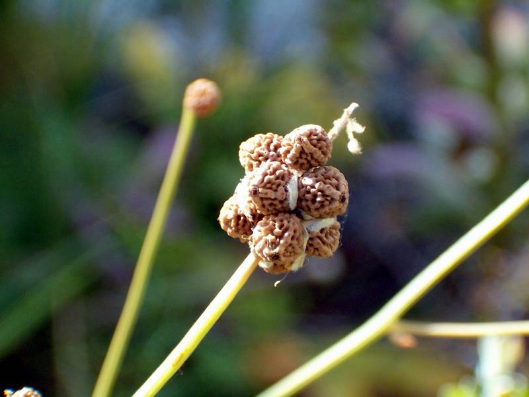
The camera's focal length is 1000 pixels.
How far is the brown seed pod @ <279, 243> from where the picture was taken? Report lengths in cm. 8.6 cm.
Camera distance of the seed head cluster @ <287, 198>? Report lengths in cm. 9.0 cm.
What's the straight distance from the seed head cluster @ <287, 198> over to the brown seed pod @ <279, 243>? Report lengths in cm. 0.5 cm.
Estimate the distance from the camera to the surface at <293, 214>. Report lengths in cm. 9.1 cm.
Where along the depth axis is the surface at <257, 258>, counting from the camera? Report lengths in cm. 8.8 cm.
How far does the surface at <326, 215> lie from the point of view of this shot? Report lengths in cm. 9.0 cm.
